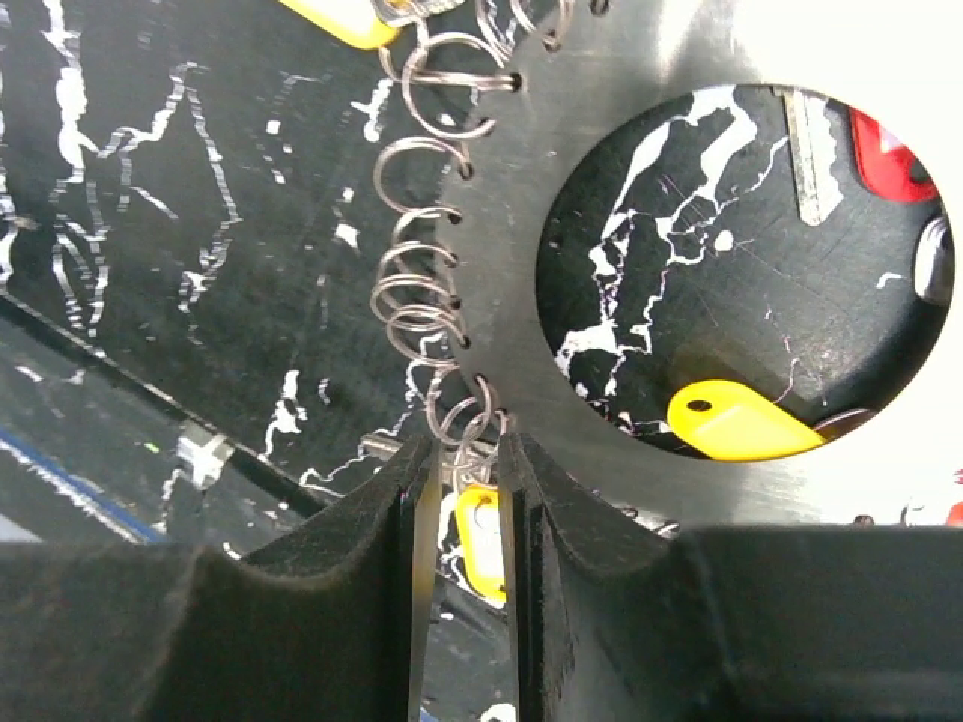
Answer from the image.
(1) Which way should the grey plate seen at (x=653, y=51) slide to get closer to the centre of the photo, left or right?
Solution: Left.
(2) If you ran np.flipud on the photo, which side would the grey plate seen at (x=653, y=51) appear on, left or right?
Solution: Right.
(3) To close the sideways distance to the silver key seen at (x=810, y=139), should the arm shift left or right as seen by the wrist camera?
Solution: Right.
